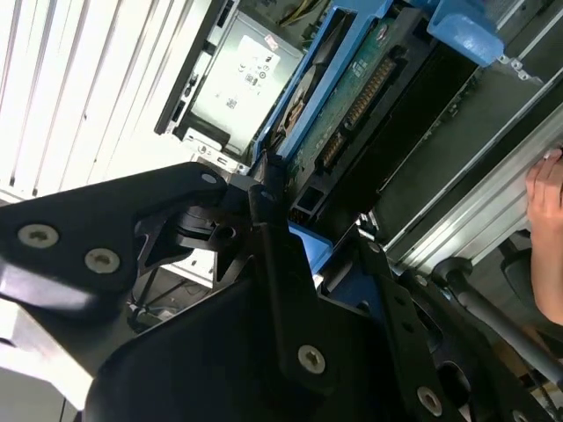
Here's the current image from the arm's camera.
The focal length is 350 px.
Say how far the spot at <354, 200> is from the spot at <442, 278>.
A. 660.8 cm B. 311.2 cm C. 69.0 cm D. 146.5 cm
C
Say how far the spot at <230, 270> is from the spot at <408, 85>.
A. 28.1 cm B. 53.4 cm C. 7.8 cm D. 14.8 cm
C
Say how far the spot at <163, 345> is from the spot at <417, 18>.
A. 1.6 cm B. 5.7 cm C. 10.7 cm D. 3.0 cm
C
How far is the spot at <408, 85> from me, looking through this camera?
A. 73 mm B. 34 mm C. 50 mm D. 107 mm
D
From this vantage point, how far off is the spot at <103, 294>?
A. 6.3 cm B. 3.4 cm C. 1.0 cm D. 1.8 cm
A
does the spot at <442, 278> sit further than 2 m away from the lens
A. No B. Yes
A
